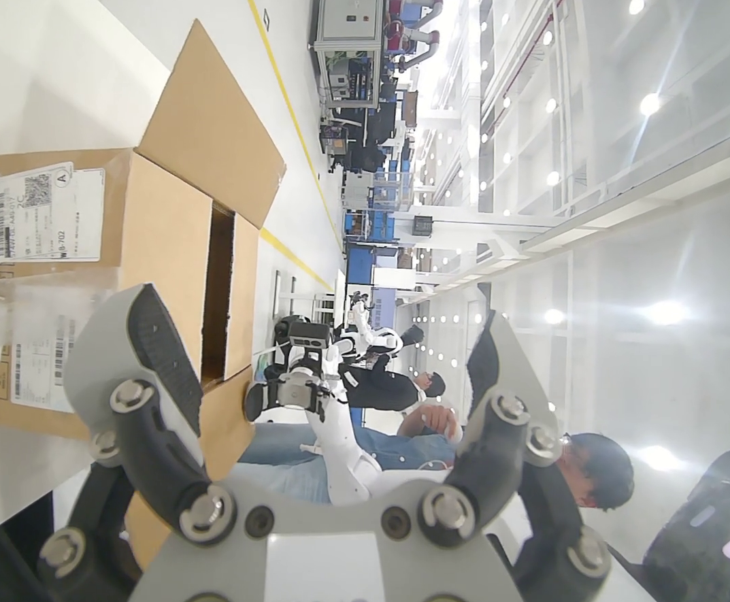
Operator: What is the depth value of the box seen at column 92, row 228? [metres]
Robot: roughly 0.230 metres
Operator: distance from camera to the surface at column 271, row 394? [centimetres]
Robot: roughly 52.4 centimetres
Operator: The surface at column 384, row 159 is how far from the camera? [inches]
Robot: roughly 240.8 inches
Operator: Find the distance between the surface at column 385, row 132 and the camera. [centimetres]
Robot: roughly 551.5 centimetres
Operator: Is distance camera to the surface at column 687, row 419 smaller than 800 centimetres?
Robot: yes
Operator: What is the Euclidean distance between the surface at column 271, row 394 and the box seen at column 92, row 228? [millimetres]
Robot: roughly 367 millimetres
